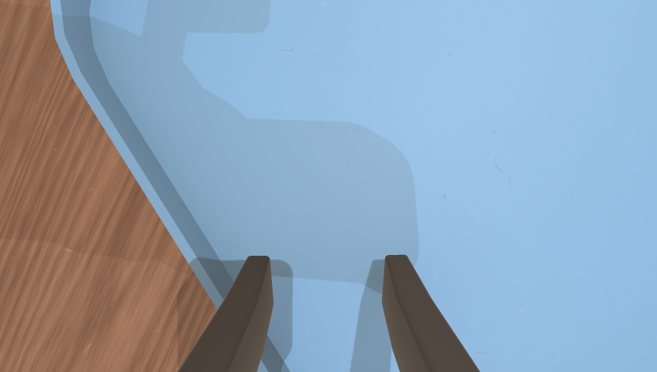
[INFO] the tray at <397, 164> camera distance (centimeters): 11.1
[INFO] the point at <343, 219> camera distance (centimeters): 11.4
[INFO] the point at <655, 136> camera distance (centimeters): 10.2
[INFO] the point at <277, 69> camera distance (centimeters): 11.4
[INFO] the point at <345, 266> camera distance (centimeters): 11.5
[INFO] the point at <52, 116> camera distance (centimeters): 12.7
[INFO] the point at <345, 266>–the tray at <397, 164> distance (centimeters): 4.1
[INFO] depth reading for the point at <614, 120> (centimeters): 10.3
